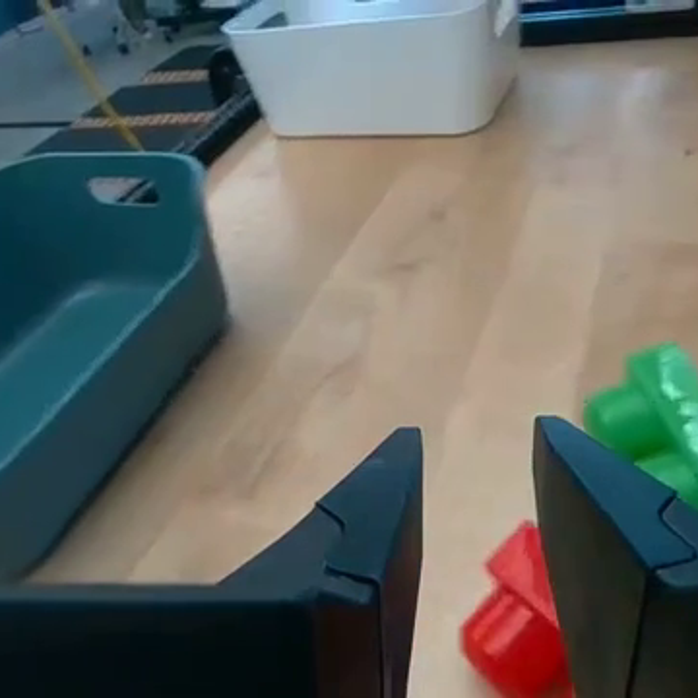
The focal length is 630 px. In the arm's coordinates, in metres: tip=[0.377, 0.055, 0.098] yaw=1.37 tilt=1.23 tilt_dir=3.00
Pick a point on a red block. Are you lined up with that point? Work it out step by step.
Red block: at (510, 631)
Going straight down, the gripper lands at: (497, 665)
Error right in the image: about 0.004 m
Error up in the image: about 0.007 m
Image right, in the arm's axes = (cos(yaw), sin(yaw)) = (cos(1.37), sin(1.37)) = (0.199, 0.980)
Image up, in the arm's axes = (-sin(yaw), cos(yaw)) = (-0.980, 0.199)
Move = error right * image right + error up * image up = 0.004 * (0.199, 0.980) + 0.007 * (-0.980, 0.199) = (-0.006, 0.005) m
New position = tip + move = (0.377, 0.055) + (-0.006, 0.005) = (0.371, 0.060) m
Distance to move = sqrt((-0.006)^2 + 0.005^2) = 0.008 m
Lined up (within 0.02 m)? 0.008 < 0.02, so yes
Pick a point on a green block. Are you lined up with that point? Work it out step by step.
Green block: at (658, 417)
Going straight down, the gripper lands at: (497, 665)
Error right in the image: about 0.059 m
Error up in the image: about 0.068 m
Image right, in the arm's axes = (cos(yaw), sin(yaw)) = (cos(1.37), sin(1.37)) = (0.199, 0.980)
Image up, in the arm's axes = (-sin(yaw), cos(yaw)) = (-0.980, 0.199)
Move = error right * image right + error up * image up = 0.059 * (0.199, 0.980) + 0.068 * (-0.980, 0.199) = (-0.055, 0.071) m
New position = tip + move = (0.377, 0.055) + (-0.055, 0.071) = (0.322, 0.126) m
Distance to move = sqrt((-0.055)^2 + 0.071^2) = 0.090 m
Lined up (within 0.02 m)? 0.090 >= 0.02, so no
